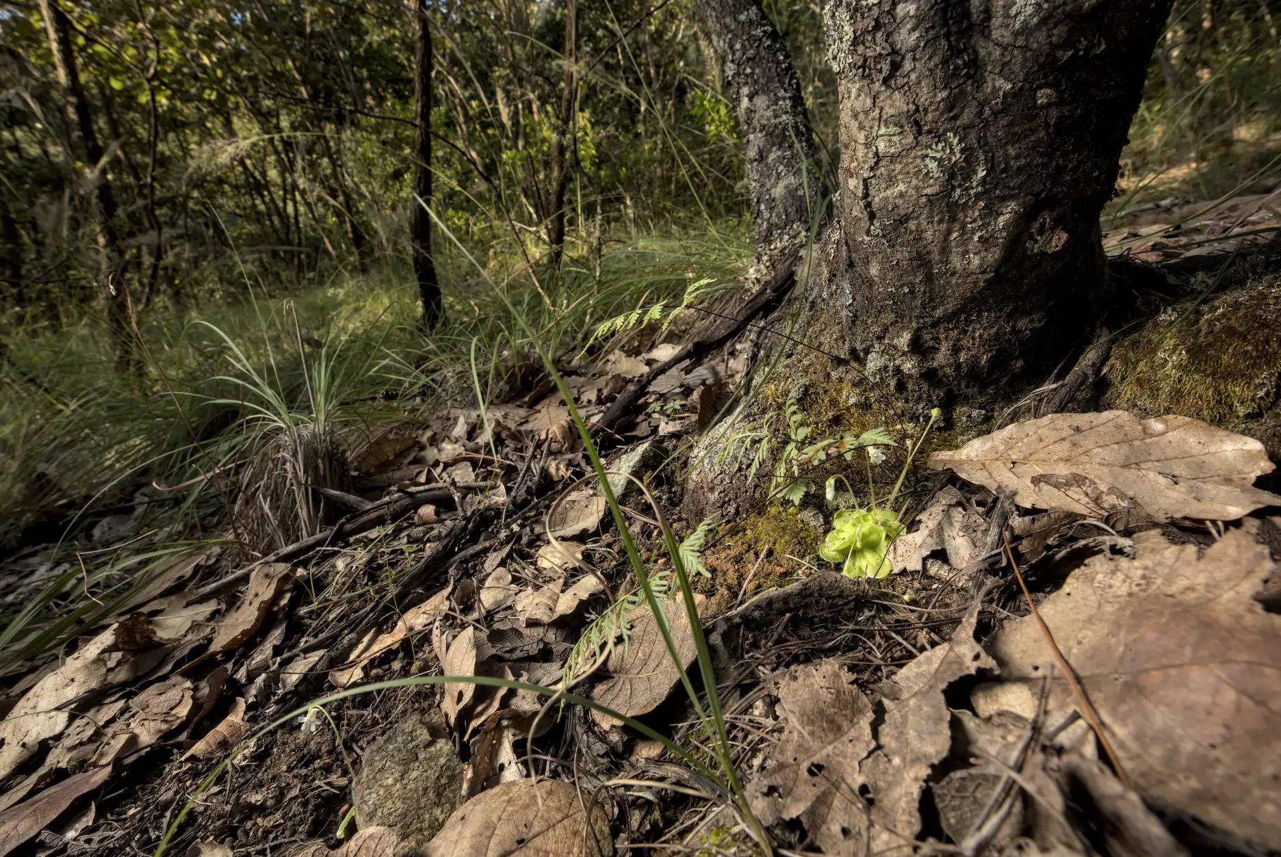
The width of the grey rock located at <410, 780> is 0.047 m.
The distance between the lens and the large curled dead leaf located at <1175, 673> is 0.224 m.
The width of the dry grass clump located at <290, 487> is 0.113 m.
Comparing how far the grey rock located at <410, 780> and the dry grass clump located at <290, 487> are from the camera, the farther is the dry grass clump.
